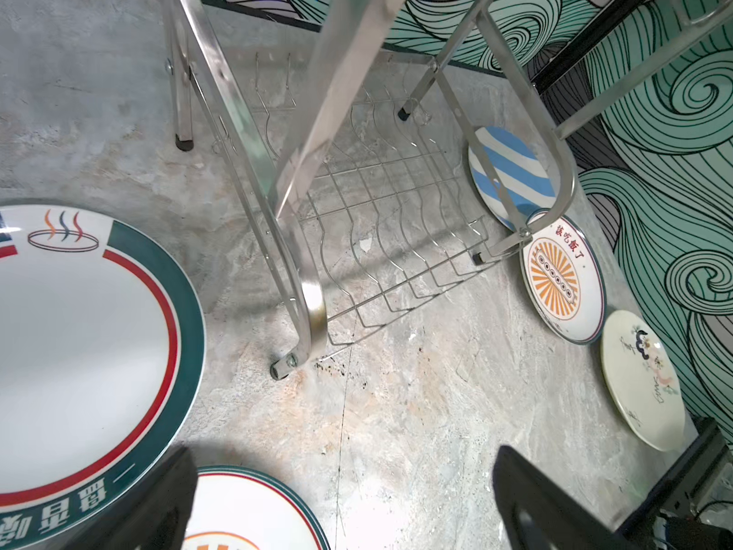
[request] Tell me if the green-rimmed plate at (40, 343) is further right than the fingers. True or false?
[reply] False
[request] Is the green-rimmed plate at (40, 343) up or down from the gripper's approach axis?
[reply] Down
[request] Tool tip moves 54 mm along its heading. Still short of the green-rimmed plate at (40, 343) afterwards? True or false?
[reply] True
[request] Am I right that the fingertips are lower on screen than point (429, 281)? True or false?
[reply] True
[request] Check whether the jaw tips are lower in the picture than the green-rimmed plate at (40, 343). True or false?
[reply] True
